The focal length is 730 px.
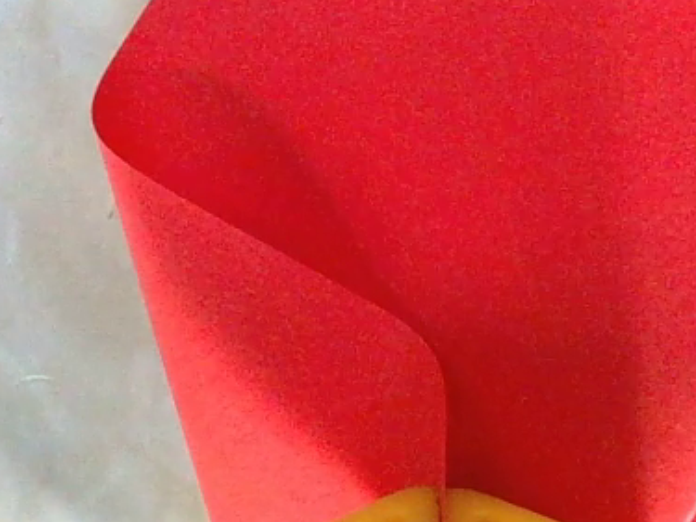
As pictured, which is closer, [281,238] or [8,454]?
[281,238]

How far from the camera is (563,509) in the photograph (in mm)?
83

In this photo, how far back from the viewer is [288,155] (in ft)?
0.342

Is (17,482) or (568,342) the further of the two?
(17,482)

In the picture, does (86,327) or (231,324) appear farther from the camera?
(86,327)

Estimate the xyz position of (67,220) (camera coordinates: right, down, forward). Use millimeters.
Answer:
(-50, -7, 138)

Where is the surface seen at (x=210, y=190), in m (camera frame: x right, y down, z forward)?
(-0.020, -0.011, 0.114)

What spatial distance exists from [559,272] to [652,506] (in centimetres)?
2.8

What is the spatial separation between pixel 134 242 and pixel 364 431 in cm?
5.2

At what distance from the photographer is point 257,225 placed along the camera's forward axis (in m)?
0.109

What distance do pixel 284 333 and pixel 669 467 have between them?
55 millimetres

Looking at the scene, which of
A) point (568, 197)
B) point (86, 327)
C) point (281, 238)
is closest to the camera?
point (568, 197)

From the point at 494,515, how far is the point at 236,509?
0.049m

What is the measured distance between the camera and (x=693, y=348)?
0.073m

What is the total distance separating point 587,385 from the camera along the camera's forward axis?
80 mm

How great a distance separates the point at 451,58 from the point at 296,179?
2.9 centimetres

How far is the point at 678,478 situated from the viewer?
0.246 ft

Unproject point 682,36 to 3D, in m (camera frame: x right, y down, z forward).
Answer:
(0.034, -0.023, 0.071)

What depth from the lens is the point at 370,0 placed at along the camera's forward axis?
9.4 cm

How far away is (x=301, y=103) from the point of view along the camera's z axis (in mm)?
102

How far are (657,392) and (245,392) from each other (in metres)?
0.061

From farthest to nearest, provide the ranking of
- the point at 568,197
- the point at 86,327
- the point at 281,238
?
the point at 86,327
the point at 281,238
the point at 568,197

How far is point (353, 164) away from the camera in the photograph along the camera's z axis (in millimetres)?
98
